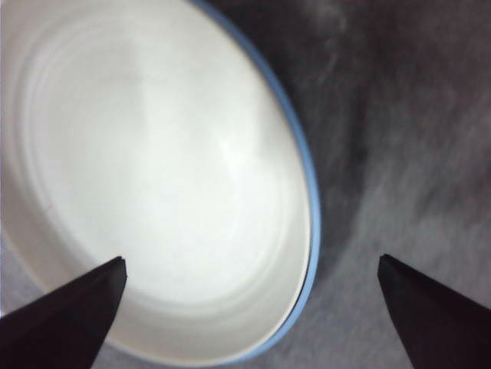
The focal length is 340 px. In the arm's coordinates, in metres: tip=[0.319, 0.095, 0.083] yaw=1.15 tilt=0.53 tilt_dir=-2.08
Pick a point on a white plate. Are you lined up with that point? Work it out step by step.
White plate: pixel (150, 151)
Where the gripper would land: (297, 225)
Error right in the picture ~ -0.093 m
Error up in the picture ~ 0.021 m
Picture right, in the arm's axes = (cos(yaw), sin(yaw)) = (cos(1.15), sin(1.15)) = (0.408, 0.913)
Picture up, in the arm's axes = (-sin(yaw), cos(yaw)) = (-0.913, 0.408)
Move = error right * picture right + error up * picture up = -0.093 * (0.408, 0.913) + 0.021 * (-0.913, 0.408) = (-0.057, -0.076) m
Goal = tip + move = (0.319, 0.095) + (-0.057, -0.076) = (0.262, 0.019) m
Length of the move = sqrt((-0.057)**2 + (-0.076)**2) = 0.095 m
Lined up (within 0.02 m)? 0.095 >= 0.02, so no
